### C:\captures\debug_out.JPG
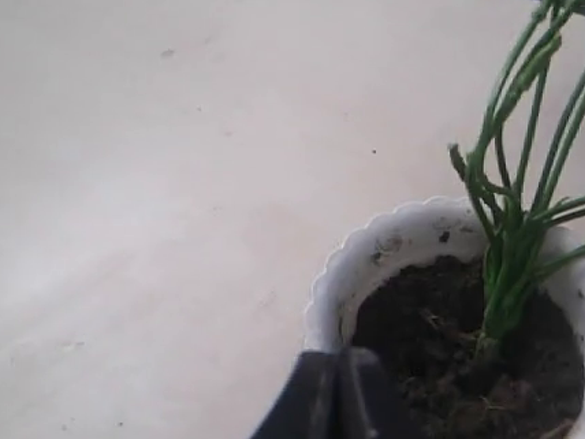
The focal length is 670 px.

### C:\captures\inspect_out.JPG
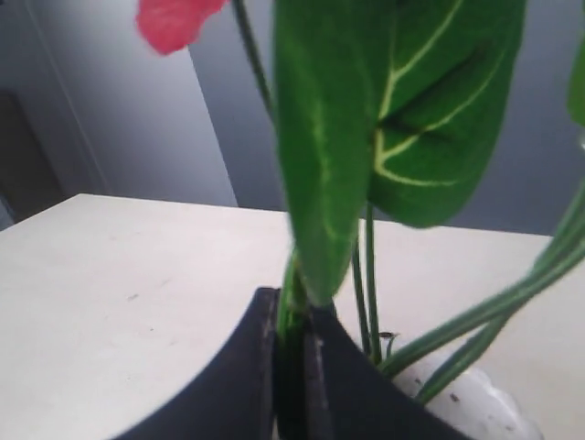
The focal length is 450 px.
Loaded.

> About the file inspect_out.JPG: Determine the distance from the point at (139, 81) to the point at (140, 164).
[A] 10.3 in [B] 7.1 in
[A] 10.3 in
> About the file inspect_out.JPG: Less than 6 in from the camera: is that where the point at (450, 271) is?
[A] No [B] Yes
[A] No
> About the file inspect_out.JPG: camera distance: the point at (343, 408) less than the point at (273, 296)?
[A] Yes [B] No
[A] Yes
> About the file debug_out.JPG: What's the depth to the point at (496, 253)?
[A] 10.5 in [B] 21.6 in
[A] 10.5 in
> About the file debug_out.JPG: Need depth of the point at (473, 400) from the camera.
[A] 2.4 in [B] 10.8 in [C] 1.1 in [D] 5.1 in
[B] 10.8 in
